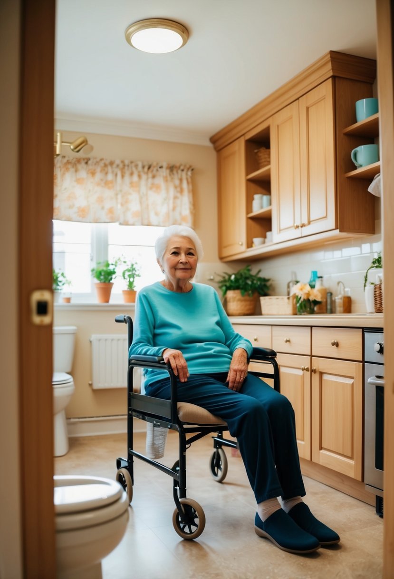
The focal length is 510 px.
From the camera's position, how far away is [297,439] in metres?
2.84

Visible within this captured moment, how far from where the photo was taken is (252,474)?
1.91 metres

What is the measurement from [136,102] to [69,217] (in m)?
0.98

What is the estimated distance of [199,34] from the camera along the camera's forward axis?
278 cm

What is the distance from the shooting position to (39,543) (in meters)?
1.06

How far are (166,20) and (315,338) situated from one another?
1837 millimetres

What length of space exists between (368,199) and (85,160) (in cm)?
214

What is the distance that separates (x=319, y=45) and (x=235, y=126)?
48.3 inches

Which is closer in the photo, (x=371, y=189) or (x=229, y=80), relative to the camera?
(x=371, y=189)

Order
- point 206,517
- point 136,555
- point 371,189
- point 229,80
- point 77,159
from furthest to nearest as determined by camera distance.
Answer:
point 77,159 > point 229,80 > point 371,189 > point 206,517 > point 136,555

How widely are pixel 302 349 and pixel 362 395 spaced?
53cm

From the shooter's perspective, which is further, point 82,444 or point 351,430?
point 82,444

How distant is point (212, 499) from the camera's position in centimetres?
247

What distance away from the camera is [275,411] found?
205 centimetres

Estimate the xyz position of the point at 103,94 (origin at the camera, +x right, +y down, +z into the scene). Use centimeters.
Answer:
(-64, -134, 353)

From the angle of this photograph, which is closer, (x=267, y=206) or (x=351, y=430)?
(x=351, y=430)

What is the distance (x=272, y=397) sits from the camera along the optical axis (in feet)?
6.90

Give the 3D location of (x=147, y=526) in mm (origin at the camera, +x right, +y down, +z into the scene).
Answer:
(-210, 996, 2150)

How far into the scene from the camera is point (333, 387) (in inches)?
101

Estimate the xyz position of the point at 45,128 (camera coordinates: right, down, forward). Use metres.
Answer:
(-0.32, -0.34, 1.07)

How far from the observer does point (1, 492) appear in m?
1.05

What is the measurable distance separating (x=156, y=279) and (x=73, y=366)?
3.26 ft

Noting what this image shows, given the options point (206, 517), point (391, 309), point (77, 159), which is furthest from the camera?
point (77, 159)
